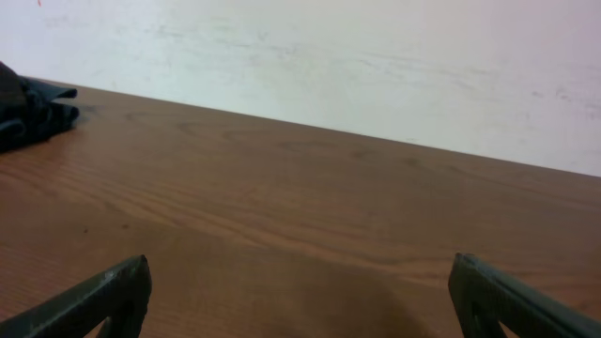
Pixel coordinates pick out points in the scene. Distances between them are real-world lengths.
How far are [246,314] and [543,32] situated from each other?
58.3 centimetres

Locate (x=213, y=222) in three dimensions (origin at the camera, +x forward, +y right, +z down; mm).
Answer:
(355, -98, 63)

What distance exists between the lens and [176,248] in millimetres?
315

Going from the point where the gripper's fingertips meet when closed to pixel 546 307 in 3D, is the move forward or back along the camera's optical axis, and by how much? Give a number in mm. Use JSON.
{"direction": "back", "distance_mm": 32}

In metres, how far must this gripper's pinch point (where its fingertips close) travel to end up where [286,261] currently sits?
0.229

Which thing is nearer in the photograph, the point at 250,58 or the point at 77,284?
the point at 77,284

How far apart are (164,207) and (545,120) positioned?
2.061ft

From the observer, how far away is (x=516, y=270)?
1.103 feet

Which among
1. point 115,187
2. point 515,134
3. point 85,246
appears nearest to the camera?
point 85,246

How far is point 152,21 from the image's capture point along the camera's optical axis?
0.583 m

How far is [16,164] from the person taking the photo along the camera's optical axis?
1.350 feet

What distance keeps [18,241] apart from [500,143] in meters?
0.714

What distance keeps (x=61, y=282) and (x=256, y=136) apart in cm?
35.5

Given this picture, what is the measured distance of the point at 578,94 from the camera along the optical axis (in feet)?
1.640

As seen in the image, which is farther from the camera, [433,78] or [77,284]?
[433,78]

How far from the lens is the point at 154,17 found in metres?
0.579

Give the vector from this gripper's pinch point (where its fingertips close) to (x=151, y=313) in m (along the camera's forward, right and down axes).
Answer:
(0.159, -0.122, 0.087)

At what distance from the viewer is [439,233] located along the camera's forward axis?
0.378 metres

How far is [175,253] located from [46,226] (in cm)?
14.7

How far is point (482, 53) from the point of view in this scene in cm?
49.8

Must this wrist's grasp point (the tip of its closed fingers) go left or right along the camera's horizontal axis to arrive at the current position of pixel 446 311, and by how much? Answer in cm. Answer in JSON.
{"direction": "right", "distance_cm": 14.0}

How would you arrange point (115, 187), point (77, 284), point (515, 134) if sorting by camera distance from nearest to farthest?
point (77, 284)
point (115, 187)
point (515, 134)

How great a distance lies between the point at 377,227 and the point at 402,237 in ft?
0.099

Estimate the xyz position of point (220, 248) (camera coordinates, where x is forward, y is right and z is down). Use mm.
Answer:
(321, -82, 85)

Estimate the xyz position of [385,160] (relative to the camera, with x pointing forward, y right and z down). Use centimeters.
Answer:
(53.0, 15.2, -1.3)

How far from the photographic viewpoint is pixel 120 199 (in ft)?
1.221

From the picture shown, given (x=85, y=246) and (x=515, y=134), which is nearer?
(x=85, y=246)
